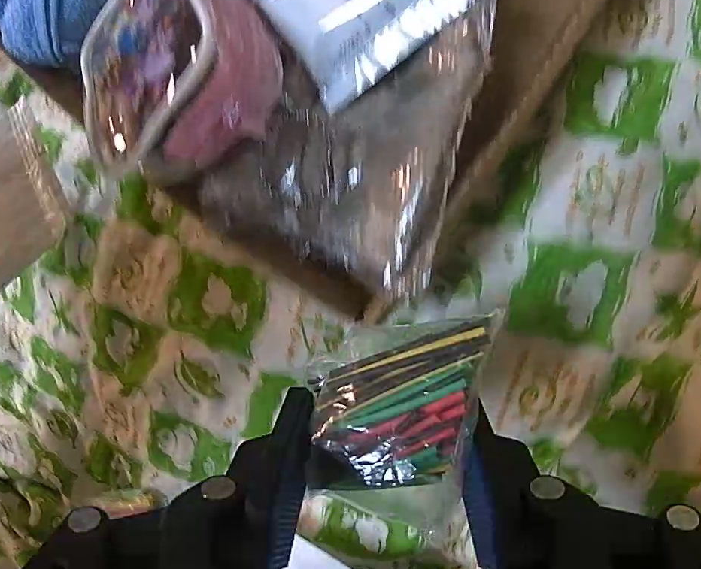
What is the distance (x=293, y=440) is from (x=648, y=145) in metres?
0.131

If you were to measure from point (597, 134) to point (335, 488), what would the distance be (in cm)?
12.6

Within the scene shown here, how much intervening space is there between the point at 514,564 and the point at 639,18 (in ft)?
0.531

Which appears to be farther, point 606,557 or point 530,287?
point 530,287

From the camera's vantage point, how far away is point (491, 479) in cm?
7.8

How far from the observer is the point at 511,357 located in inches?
5.33

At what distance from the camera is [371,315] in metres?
0.144

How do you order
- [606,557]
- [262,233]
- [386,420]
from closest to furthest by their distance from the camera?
[606,557], [386,420], [262,233]

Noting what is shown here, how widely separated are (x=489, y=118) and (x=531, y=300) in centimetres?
5.9

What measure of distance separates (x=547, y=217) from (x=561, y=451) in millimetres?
73

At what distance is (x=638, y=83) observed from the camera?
117 millimetres

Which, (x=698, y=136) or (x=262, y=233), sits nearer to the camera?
(x=698, y=136)

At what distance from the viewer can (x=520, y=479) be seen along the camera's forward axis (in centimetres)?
7.7

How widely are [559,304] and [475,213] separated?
39mm

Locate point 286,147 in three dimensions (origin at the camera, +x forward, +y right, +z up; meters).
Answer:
(0.153, -0.022, 0.047)

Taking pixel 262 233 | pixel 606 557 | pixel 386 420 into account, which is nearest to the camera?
pixel 606 557

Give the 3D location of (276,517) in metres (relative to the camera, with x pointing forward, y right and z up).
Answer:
(0.072, -0.013, -0.040)

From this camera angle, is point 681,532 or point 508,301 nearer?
point 681,532

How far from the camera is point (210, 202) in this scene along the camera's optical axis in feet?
0.541

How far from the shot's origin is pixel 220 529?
0.066 metres

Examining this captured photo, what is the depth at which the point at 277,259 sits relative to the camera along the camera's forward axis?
0.512 ft

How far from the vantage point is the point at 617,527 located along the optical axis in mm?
61

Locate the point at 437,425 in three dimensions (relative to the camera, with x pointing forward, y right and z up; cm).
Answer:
(9.9, 1.9, -3.2)
